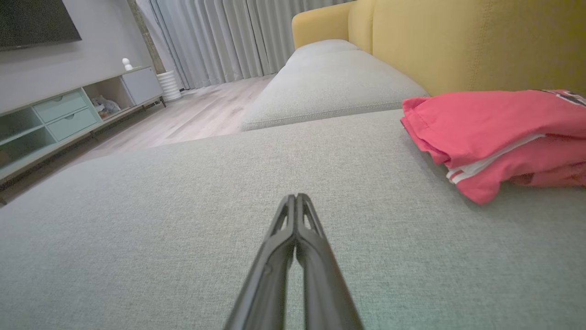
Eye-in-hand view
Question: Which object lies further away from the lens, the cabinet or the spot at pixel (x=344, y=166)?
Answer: The cabinet

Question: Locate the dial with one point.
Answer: Dial not visible

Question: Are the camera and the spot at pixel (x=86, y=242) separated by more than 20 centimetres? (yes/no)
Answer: Yes

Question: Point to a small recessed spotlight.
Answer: Not found

